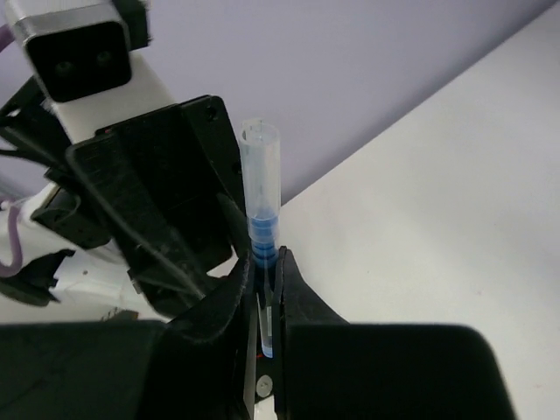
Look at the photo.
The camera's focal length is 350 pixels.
Question: From this vantage point, how far off is point (417, 317)? Write numbers in words.
Answer: Seventeen inches.

Question: At what distance from the camera does point (270, 175) appear? Write numbers in words.
Answer: Four inches.

Question: point (192, 88) further from lens than point (374, 289)
Write 1 for yes and 0 for no.
Answer: 1

Question: how far point (12, 87) from point (270, 175)
Write numbers in words.
Answer: Twenty-three inches.

Question: Between point (374, 289) and point (541, 164), what's the distance? Write numbers in words.
Answer: Eleven inches.

Question: Between point (541, 164) and point (206, 37), which is at greater depth?
Answer: Point (206, 37).

Question: Is point (12, 87) nearer than 40 inches to the camera or not? Write 1 for yes and 0 for no.
Answer: 1

